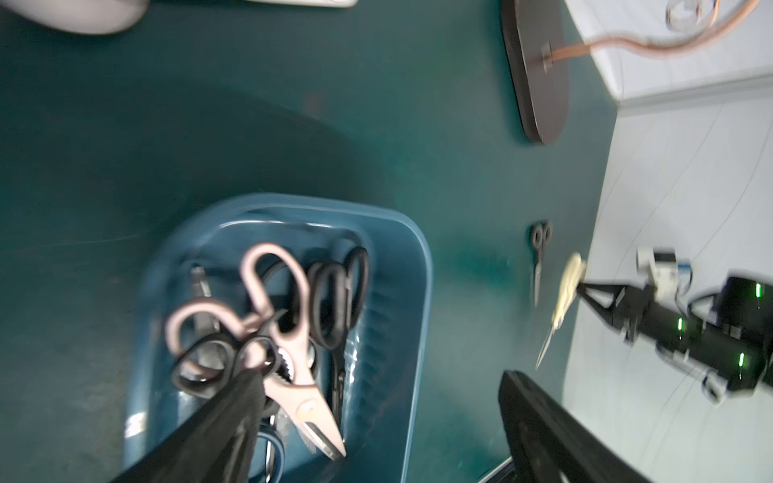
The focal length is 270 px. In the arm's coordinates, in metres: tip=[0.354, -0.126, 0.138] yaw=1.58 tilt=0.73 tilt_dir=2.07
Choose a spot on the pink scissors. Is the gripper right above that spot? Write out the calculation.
Pink scissors: pixel (299, 398)
Going straight down, the gripper lands at: (275, 290)
Error right in the picture ≈ 0.006 m
Error up in the picture ≈ -0.069 m
Picture right, in the arm's axes = (cos(yaw), sin(yaw)) = (cos(1.58), sin(1.58)) = (-0.009, 1.000)
Picture up, in the arm's axes = (-sin(yaw), cos(yaw)) = (-1.000, -0.009)
Move = error right · picture right + error up · picture up = 0.006 · (-0.009, 1.000) + (-0.069) · (-1.000, -0.009) = (0.069, 0.007) m
Target = tip + move = (0.354, -0.126) + (0.069, 0.007) = (0.423, -0.119) m
Length of the move = √(0.069² + 0.007²) = 0.069 m
Lined up (within 0.02 m)? 0.069 ≥ 0.02, so no
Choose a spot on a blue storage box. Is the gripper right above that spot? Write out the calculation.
Blue storage box: pixel (318, 227)
Going straight down, the gripper lands at: (275, 290)
Error right in the picture ≈ 0.033 m
Error up in the picture ≈ 0.039 m
Picture right, in the arm's axes = (cos(yaw), sin(yaw)) = (cos(1.58), sin(1.58)) = (-0.009, 1.000)
Picture up, in the arm's axes = (-sin(yaw), cos(yaw)) = (-1.000, -0.009)
Move = error right · picture right + error up · picture up = 0.033 · (-0.009, 1.000) + 0.039 · (-1.000, -0.009) = (-0.039, 0.033) m
Target = tip + move = (0.354, -0.126) + (-0.039, 0.033) = (0.315, -0.093) m
Length of the move = √((-0.039)² + 0.033²) = 0.051 m
Lined up (within 0.02 m)? 0.051 ≥ 0.02, so no
